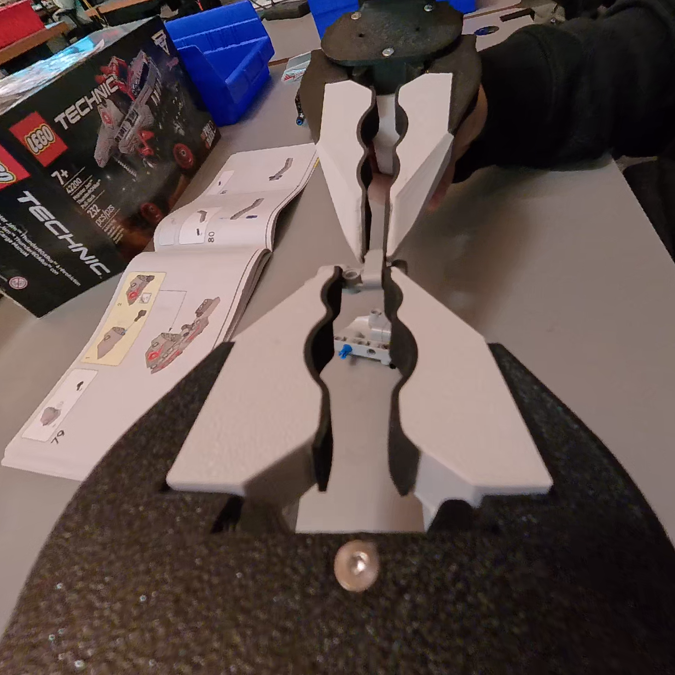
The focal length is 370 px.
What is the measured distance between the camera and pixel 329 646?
46 millimetres

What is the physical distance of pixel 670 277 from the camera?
0.205 meters

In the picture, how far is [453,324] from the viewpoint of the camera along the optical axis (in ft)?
0.332

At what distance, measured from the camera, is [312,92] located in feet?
0.599

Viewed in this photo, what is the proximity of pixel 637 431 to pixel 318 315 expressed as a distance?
16.6cm

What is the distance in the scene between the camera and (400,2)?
190 mm

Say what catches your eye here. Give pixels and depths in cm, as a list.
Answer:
- small grey lego assembly [365,335]: 24.0 cm
- grey counter [540,299]: 22.2 cm

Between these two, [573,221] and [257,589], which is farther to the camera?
[573,221]

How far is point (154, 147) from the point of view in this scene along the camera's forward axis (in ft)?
1.297

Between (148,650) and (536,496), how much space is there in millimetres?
59

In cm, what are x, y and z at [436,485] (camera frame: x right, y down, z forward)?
(1.9, 2.7, 6.9)

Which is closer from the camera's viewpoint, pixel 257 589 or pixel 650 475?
pixel 257 589

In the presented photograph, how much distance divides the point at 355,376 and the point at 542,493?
0.548 feet

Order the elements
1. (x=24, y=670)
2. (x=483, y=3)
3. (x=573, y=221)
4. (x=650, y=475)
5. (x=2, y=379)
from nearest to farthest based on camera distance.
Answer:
(x=24, y=670) < (x=650, y=475) < (x=573, y=221) < (x=2, y=379) < (x=483, y=3)

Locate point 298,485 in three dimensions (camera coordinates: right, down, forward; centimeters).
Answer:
(-0.7, 2.8, 7.4)

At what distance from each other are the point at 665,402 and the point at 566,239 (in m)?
0.123

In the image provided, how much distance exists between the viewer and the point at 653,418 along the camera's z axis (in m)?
0.169

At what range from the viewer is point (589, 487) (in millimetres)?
63
